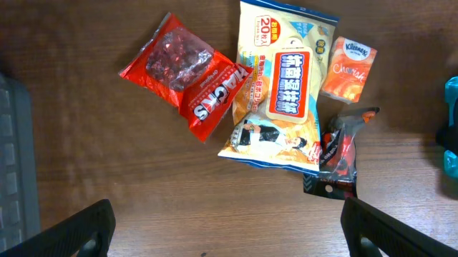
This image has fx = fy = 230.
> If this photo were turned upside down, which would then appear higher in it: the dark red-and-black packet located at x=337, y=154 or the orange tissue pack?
the dark red-and-black packet
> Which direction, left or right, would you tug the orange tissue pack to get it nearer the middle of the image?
left
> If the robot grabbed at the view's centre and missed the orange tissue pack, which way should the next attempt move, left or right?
right
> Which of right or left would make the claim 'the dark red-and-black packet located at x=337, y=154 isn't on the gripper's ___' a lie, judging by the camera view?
right
